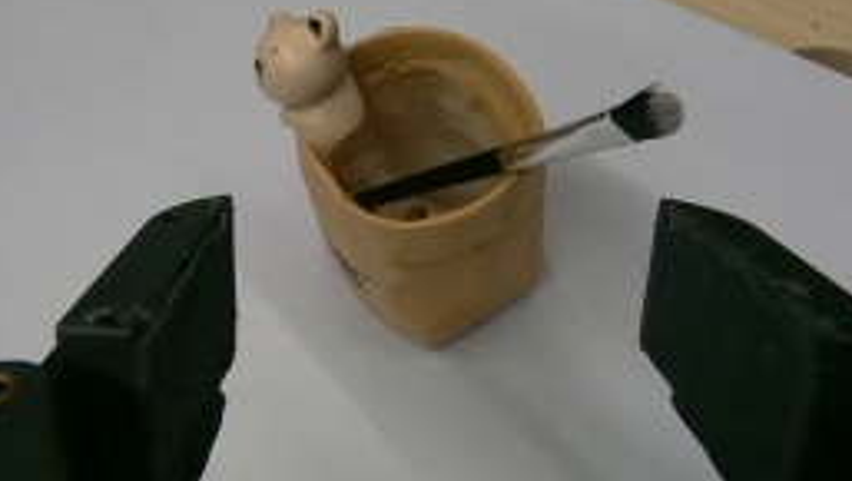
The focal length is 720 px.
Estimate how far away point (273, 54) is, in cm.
19.4
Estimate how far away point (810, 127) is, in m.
0.266
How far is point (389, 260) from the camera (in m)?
0.197
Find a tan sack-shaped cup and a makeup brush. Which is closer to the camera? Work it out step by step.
Tan sack-shaped cup: at (442, 253), depth ~ 19.3 cm
Makeup brush: at (648, 117), depth ~ 13.9 cm
Comparison: 13.9 < 19.3
Closer to the camera: makeup brush
